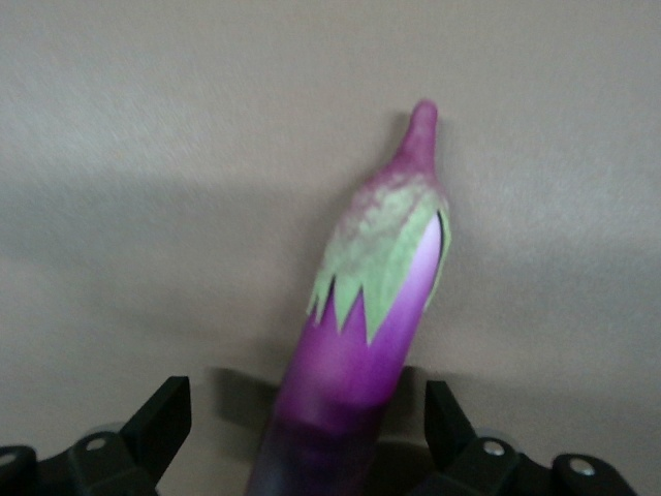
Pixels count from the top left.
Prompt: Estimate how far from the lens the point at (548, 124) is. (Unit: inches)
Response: 5.5

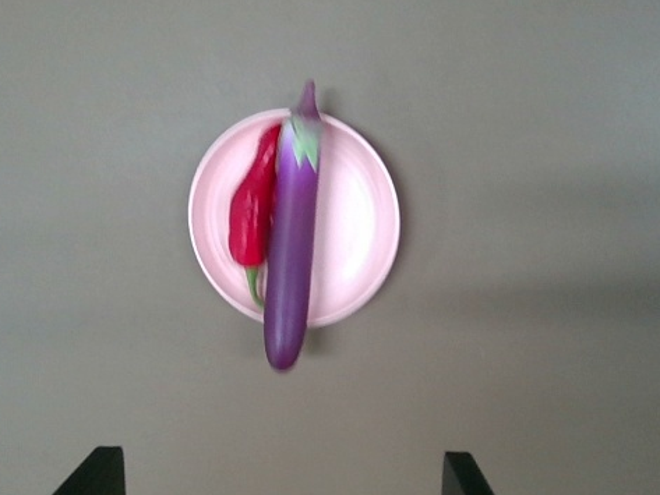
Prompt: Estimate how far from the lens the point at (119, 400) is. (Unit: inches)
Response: 23.2

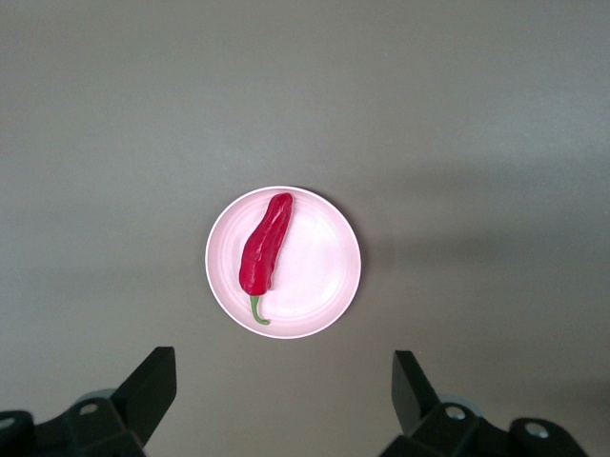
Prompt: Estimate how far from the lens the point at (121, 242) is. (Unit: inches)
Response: 20.1

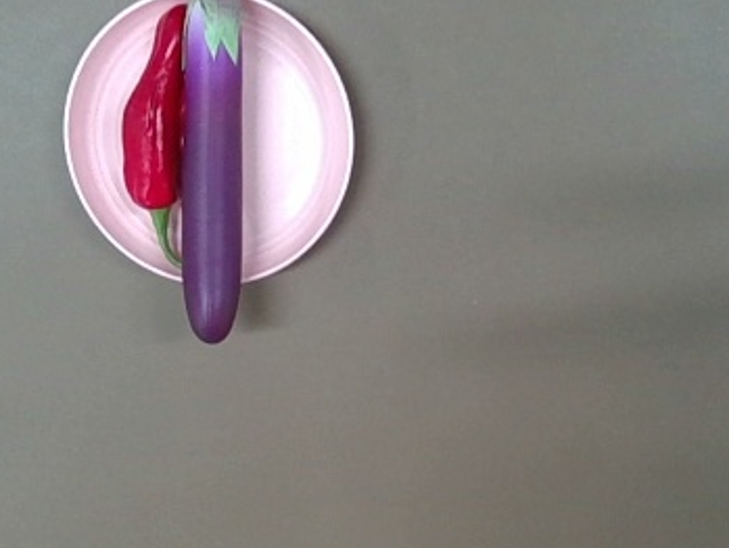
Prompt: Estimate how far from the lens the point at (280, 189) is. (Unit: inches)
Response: 22.8

